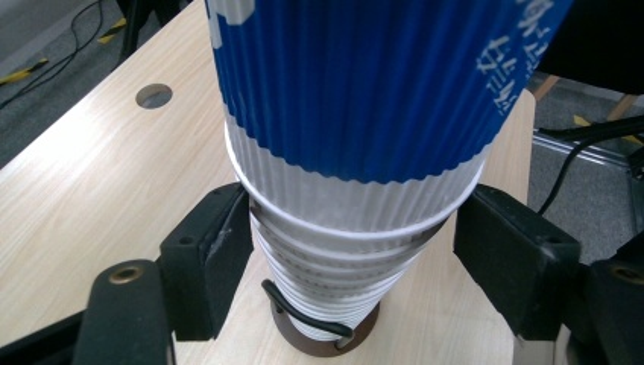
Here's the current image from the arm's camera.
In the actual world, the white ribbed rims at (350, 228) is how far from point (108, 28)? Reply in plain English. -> roughly 192.4 centimetres
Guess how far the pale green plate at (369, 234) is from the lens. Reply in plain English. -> I can't answer that: there isn't a pale green plate in the photo.
